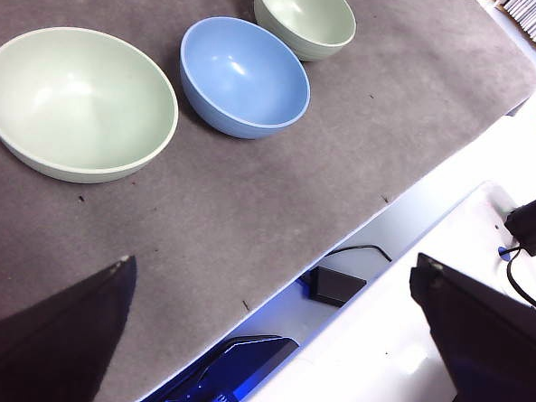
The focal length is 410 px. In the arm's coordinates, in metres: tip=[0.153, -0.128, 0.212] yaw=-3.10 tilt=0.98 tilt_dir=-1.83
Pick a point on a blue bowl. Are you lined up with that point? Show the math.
Blue bowl: pixel (244, 77)
Spot straight below the gripper: (161, 366)
Offset right in the image ≈ 0.049 m
Offset up in the image ≈ 0.305 m
Image right, in the arm's axes = (cos(yaw), sin(yaw)) = (cos(-3.10), sin(-3.10)) = (-0.999, -0.042)
Image up, in the arm's axes = (-sin(yaw), cos(yaw)) = (0.042, -0.999)
Move = offset right * image right + offset up * image up = 0.049 * (-0.999, -0.042) + 0.305 * (0.042, -0.999) = (-0.036, -0.307) m
Goal = tip + move = (0.153, -0.128) + (-0.036, -0.307) = (0.117, -0.435) m
Distance to move = sqrt((-0.036)^2 + (-0.307)^2) = 0.309 m
Lined up (within 0.02 m)? 0.309 >= 0.02, so no
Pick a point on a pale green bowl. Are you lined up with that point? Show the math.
Pale green bowl: pixel (78, 103)
Spot straight below the gripper: (161, 366)
Offset right in the image ≈ -0.103 m
Offset up in the image ≈ 0.206 m
Image right, in the arm's axes = (cos(yaw), sin(yaw)) = (cos(-3.10), sin(-3.10)) = (-0.999, -0.042)
Image up, in the arm's axes = (-sin(yaw), cos(yaw)) = (0.042, -0.999)
Move = offset right * image right + offset up * image up = -0.103 * (-0.999, -0.042) + 0.206 * (0.042, -0.999) = (0.112, -0.201) m
Goal = tip + move = (0.153, -0.128) + (0.112, -0.201) = (0.265, -0.329) m
Distance to move = sqrt(0.112^2 + (-0.201)^2) = 0.230 m
Lined up (within 0.02 m)? 0.230 >= 0.02, so no
